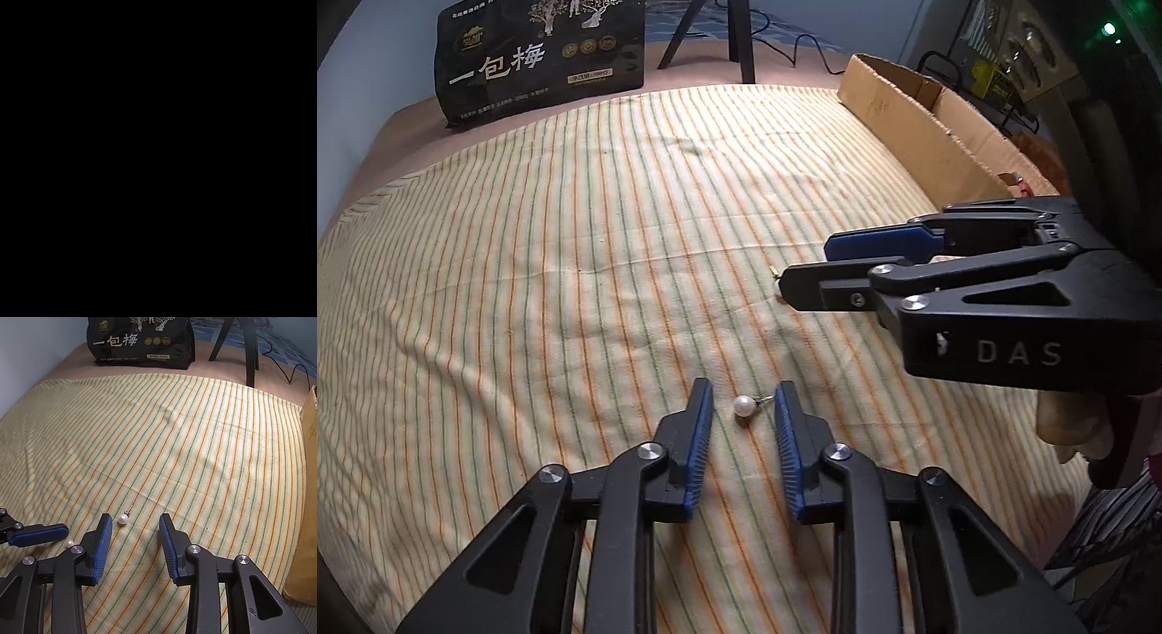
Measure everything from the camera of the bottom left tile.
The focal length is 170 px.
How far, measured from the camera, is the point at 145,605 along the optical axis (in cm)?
9.9

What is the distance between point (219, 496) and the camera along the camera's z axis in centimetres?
13.8

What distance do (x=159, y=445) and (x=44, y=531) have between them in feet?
0.46

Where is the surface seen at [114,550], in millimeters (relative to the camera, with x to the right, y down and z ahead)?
(-34, 62, 123)

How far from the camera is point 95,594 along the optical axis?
104mm

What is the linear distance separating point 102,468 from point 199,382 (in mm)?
193

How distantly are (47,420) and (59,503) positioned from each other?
16.3 cm

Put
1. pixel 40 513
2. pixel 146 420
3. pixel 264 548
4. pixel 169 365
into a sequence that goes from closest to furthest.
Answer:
pixel 264 548 → pixel 40 513 → pixel 146 420 → pixel 169 365

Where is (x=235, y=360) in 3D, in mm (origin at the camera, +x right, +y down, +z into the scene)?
(184, -254, 280)

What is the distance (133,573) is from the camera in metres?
0.11

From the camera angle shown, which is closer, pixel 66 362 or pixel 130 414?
pixel 130 414

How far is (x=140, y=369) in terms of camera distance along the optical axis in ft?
0.90

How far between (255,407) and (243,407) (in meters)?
0.02

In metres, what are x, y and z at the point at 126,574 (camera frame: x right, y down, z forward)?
(-0.023, 0.078, 0.113)

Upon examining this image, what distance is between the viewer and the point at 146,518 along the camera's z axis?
13.5 centimetres

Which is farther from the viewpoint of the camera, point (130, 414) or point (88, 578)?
point (130, 414)

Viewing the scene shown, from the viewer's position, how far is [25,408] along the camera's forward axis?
0.26m

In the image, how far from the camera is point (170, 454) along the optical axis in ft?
0.54

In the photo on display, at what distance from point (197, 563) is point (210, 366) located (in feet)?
1.09

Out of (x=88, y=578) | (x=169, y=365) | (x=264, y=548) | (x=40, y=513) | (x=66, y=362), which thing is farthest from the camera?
(x=66, y=362)

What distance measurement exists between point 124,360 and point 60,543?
0.35 m

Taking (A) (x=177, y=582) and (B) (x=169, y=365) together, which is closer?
(A) (x=177, y=582)

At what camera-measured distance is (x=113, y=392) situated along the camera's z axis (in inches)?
9.30
